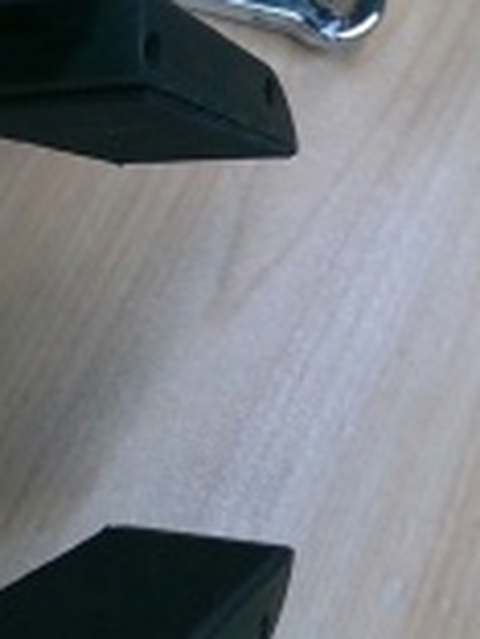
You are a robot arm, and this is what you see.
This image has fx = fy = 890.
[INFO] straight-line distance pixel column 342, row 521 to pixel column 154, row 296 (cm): 4.7
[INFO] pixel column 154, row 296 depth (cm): 13.2
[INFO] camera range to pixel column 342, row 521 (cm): 14.3
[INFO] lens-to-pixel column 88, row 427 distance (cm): 12.7
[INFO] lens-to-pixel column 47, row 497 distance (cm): 12.4
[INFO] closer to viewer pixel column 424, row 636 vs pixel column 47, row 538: pixel column 47, row 538
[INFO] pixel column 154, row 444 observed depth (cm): 13.1
